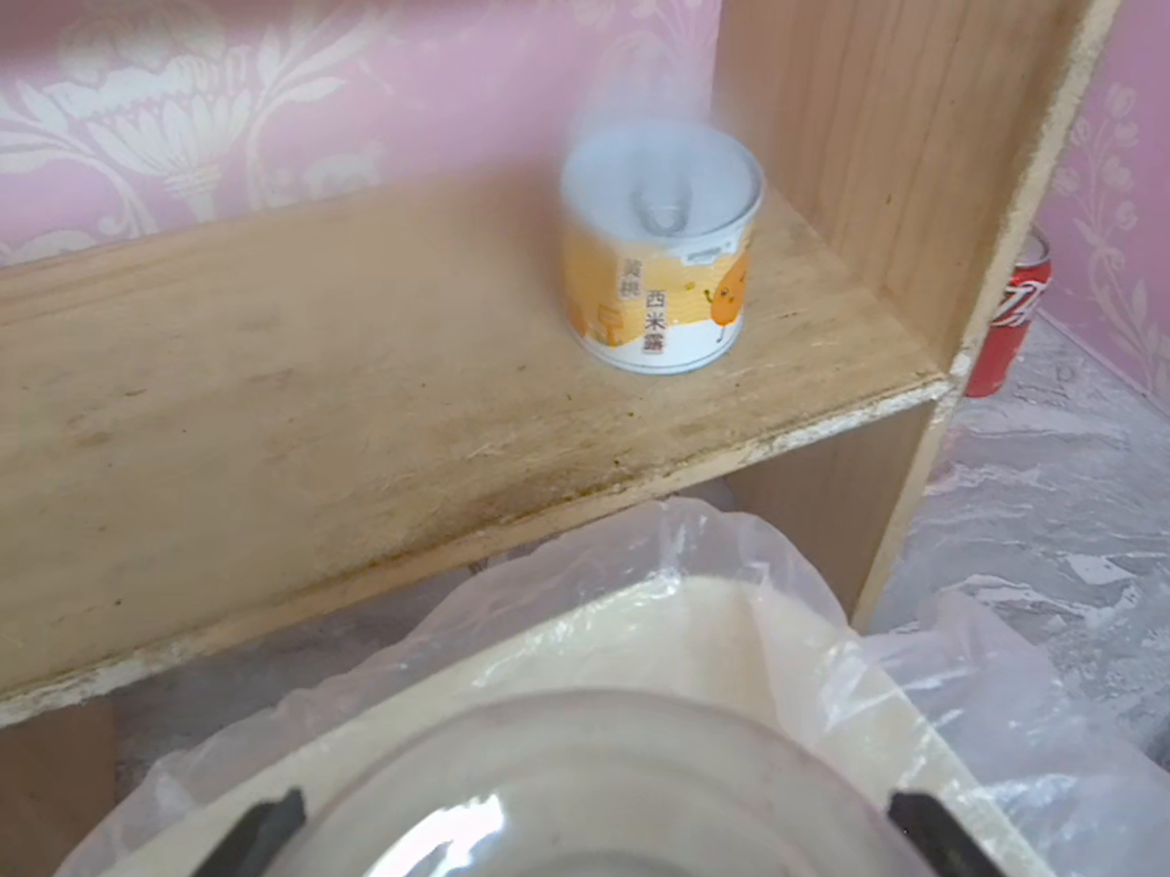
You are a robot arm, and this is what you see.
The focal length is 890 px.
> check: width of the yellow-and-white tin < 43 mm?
no
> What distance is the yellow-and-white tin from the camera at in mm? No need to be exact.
roughly 327 mm
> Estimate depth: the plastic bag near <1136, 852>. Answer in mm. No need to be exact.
roughly 182 mm
